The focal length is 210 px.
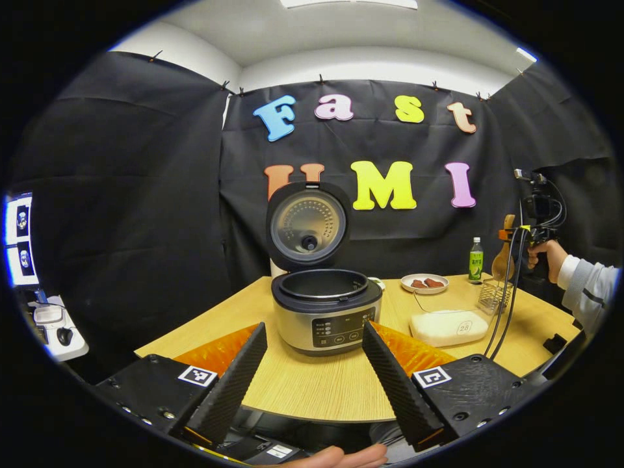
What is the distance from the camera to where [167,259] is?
2.426ft

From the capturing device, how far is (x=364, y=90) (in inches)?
35.75

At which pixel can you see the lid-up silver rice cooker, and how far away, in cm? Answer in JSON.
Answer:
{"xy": [325, 312], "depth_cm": 31.1}

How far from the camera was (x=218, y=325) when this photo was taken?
1.469 feet

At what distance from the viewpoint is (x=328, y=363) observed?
0.31m

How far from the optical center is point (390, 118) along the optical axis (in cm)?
90.0

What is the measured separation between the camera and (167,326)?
67.6cm

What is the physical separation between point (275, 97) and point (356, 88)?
491mm

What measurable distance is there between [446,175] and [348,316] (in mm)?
998

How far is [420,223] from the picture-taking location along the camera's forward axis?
919mm

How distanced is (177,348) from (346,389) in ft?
1.16

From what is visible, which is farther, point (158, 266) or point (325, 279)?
point (158, 266)

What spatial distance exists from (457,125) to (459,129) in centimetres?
3.5

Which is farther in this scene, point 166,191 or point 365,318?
point 166,191

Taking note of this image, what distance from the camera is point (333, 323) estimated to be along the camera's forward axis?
0.31 m

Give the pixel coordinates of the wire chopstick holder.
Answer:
[494,295]

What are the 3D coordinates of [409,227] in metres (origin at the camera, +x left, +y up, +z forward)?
(-0.472, 0.035, 0.931)

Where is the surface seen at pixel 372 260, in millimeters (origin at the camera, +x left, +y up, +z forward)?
(-284, -145, 945)

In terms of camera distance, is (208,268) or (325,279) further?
(208,268)
